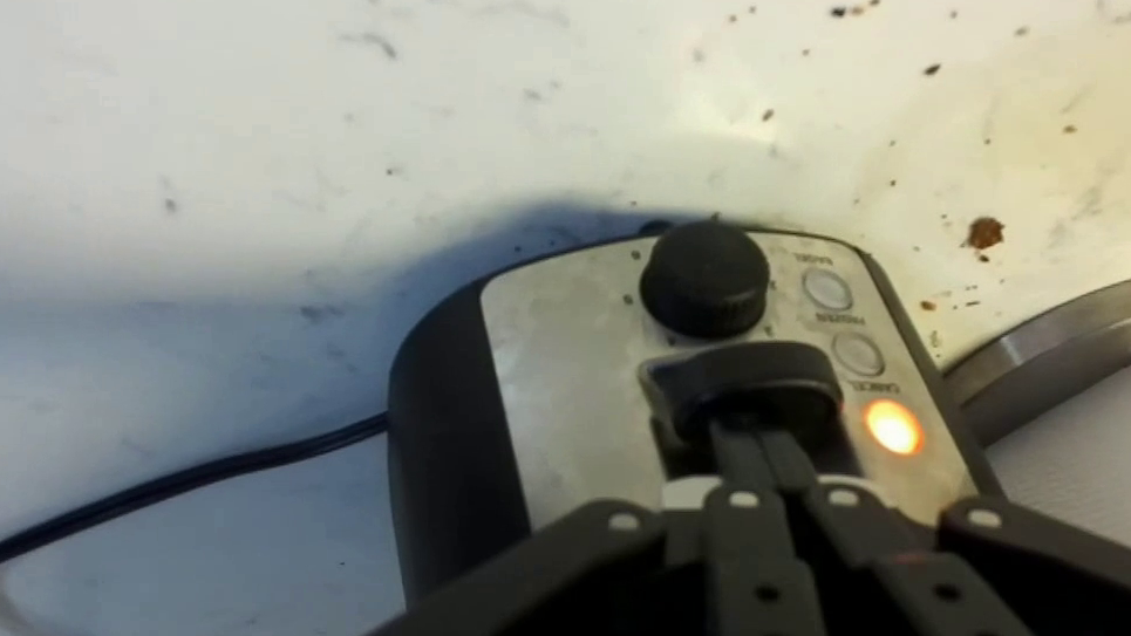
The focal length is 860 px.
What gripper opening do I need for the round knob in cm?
~2.7 cm

